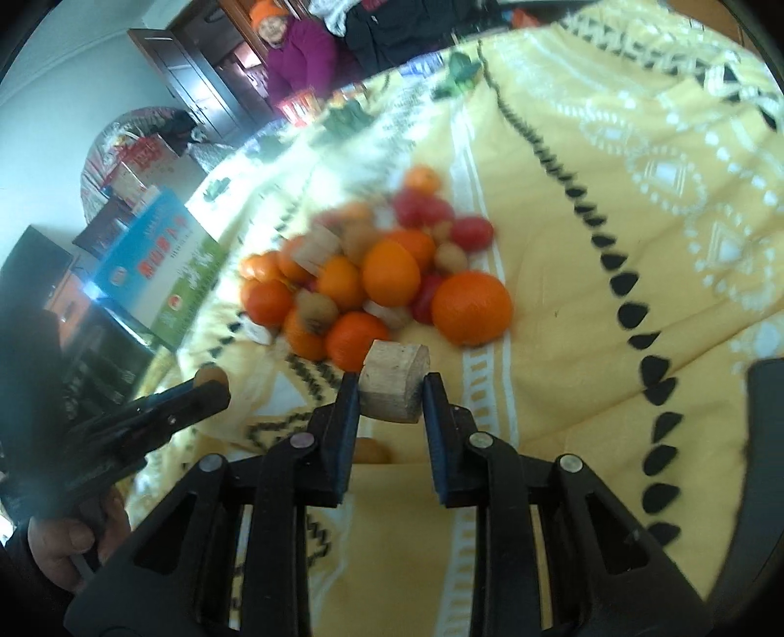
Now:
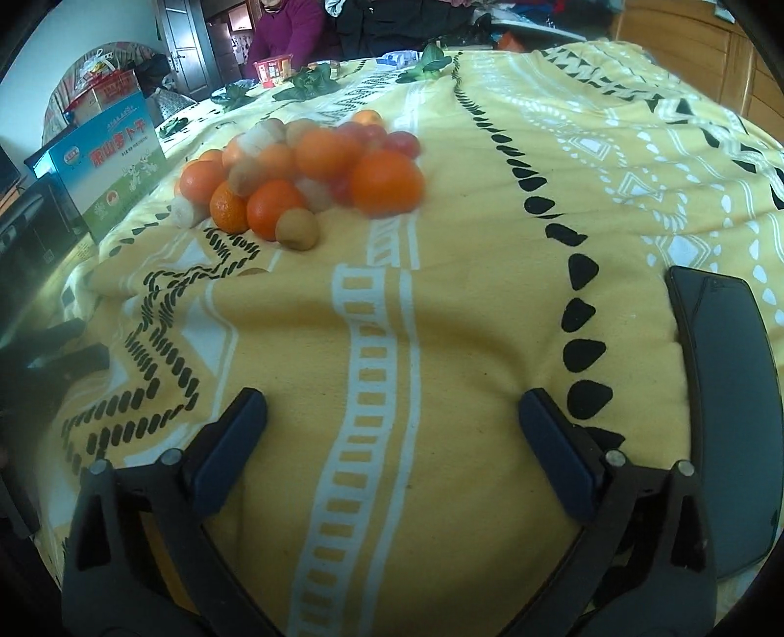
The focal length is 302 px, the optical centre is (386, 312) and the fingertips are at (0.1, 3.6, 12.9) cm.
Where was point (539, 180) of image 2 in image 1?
[634, 275]
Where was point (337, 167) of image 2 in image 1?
[414, 291]
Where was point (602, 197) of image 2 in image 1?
[696, 285]
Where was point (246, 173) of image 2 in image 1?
[317, 317]
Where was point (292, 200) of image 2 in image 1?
[371, 335]
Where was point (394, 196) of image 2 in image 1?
[483, 331]
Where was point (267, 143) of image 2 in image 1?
[326, 258]
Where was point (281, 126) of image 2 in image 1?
[335, 228]
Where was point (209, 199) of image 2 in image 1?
[281, 322]
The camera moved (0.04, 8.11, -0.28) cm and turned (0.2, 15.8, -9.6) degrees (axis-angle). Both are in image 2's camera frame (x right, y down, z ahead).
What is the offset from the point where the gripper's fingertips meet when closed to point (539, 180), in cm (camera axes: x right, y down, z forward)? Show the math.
In image 1: (634, 275)
Lens distortion: too large to triangulate
Depth by eye ≈ 15.6 cm
Right of the camera ≈ 9.4 cm
Down from the camera ≈ -8.2 cm
From the fingertips = (right, down, depth) - fingertips = (9.4, -8.2, 15.6) - (0.1, 3.6, 12.9) = (9.3, -11.8, 2.7) cm
Would the fingertips close on that exact spot? no
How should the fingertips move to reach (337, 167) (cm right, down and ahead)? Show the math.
In image 1: (414, 291)
Lens distortion: too large to triangulate
Depth by eye ≈ 17.6 cm
Right of the camera ≈ -3.1 cm
Down from the camera ≈ -9.3 cm
From the fingertips = (right, down, depth) - fingertips = (-3.1, -9.3, 17.6) - (0.1, 3.6, 12.9) = (-3.2, -12.9, 4.7) cm
Would the fingertips close on that exact spot? no
